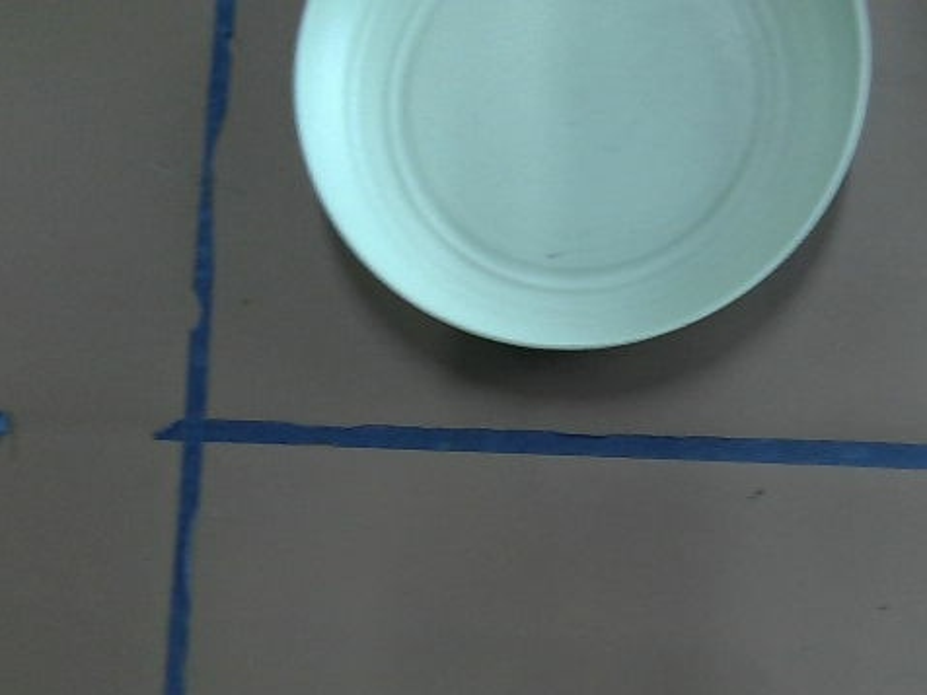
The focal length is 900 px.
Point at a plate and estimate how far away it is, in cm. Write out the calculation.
Position in the image: (561, 174)
Edges: (310, 174), (844, 174)
Apparent span = 844 − 310 = 534 px
Real span ≈ 21.2 cm
Depth = focal length × real span ÷ apparent span = 900 × 21.2 ÷ 534 = 35.7 cm
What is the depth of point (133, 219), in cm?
41.1
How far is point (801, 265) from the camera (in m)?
0.370
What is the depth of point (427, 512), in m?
0.383
